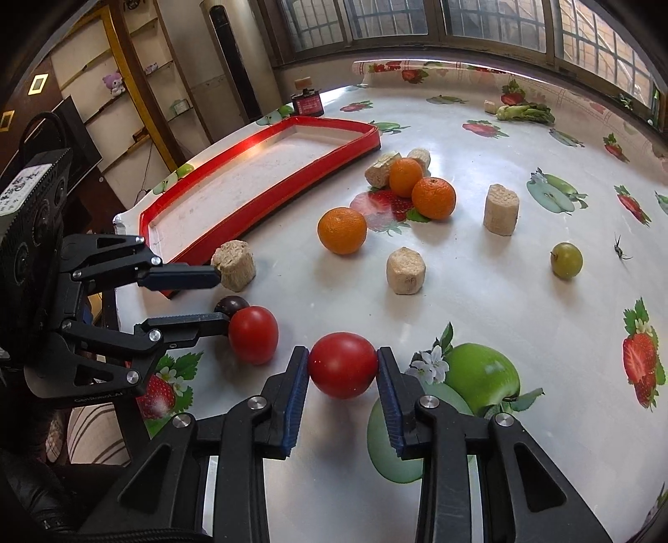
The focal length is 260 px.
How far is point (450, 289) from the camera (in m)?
0.156
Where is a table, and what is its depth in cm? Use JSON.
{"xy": [521, 317], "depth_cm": 13.2}
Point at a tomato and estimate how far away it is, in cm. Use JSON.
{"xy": [342, 364], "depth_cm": 10.3}
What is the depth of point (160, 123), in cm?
129.7
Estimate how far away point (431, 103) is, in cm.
39.7
